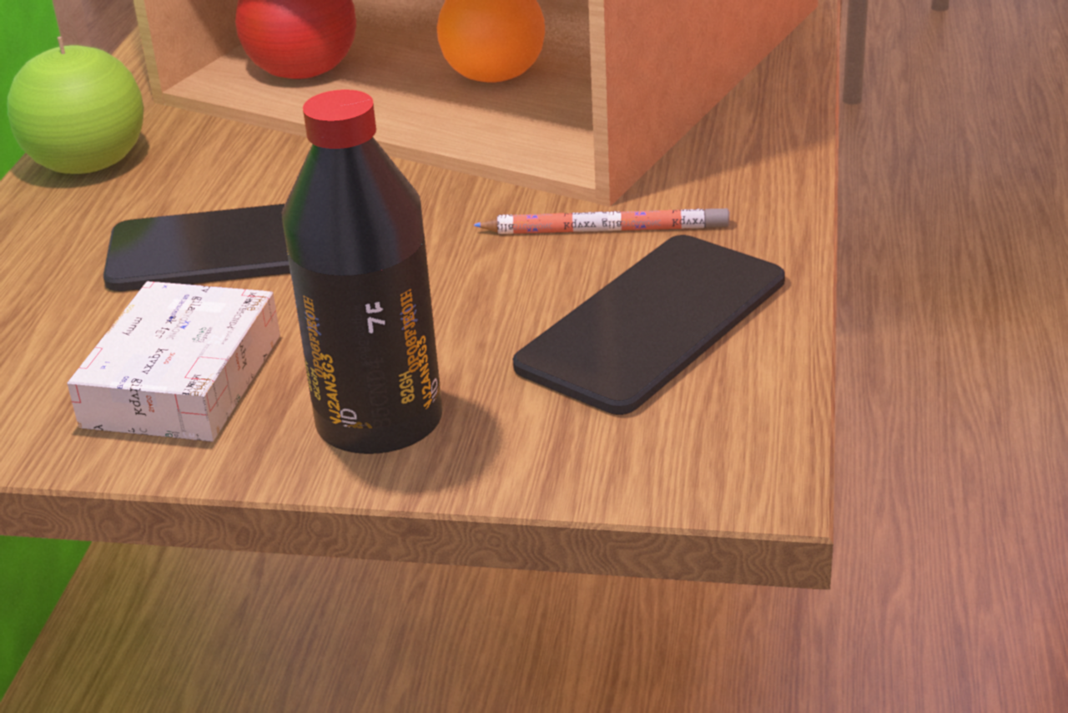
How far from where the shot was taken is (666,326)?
82.2 centimetres

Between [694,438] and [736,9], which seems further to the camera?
[736,9]

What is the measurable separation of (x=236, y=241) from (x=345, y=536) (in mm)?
243

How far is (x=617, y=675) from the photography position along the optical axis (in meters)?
1.49

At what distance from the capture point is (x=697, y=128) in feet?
3.34

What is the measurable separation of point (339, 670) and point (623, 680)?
0.26 metres

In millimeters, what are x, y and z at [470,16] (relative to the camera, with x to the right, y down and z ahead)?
(-40, -212, 1027)

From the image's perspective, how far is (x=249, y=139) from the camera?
1.04 metres

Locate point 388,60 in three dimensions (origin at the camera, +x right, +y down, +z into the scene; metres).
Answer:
(-0.098, -0.199, 1.106)

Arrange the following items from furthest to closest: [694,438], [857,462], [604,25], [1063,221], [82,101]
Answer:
[1063,221] → [857,462] → [82,101] → [604,25] → [694,438]

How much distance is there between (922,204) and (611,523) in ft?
5.08

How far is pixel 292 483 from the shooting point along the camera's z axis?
74.7 centimetres

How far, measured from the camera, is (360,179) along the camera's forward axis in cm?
69.7

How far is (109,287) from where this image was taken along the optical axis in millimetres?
892

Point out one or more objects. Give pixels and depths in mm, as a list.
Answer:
- bottle [360,284]: 710 mm

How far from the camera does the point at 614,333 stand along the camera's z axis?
819 mm

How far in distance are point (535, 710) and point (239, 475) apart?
0.76 meters

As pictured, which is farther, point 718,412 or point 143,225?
point 143,225
